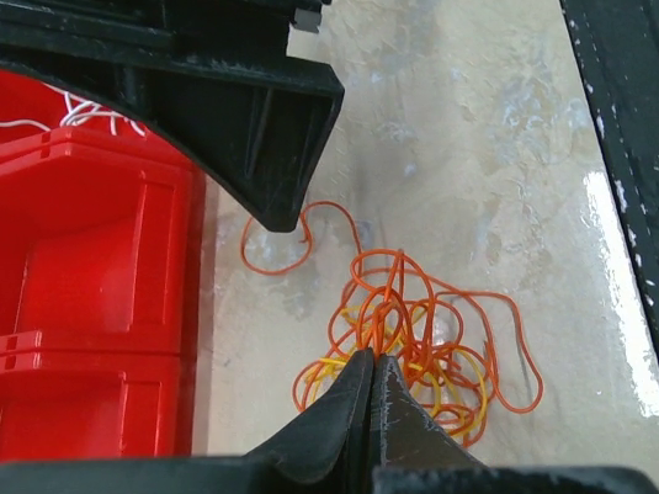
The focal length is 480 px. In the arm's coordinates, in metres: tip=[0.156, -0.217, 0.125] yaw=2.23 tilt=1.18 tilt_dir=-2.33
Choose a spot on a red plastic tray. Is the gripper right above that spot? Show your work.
Red plastic tray: at (88, 296)
Spot straight below the gripper: (455, 396)
Gap right in the image ≈ -0.263 m
Gap up in the image ≈ 0.074 m
Image right, in the arm's axes = (cos(yaw), sin(yaw)) = (cos(2.23), sin(2.23)) = (-0.612, 0.790)
Image up, in the arm's axes = (-sin(yaw), cos(yaw)) = (-0.790, -0.612)
Move = gap right × image right + gap up × image up = -0.263 × (-0.612, 0.790) + 0.074 × (-0.790, -0.612) = (0.102, -0.253) m
Goal = tip + move = (0.156, -0.217) + (0.102, -0.253) = (0.258, -0.470) m
Distance to move = √(0.102² + (-0.253)²) = 0.273 m
Lined up (within 0.02 m)? 0.273 ≥ 0.02, so no
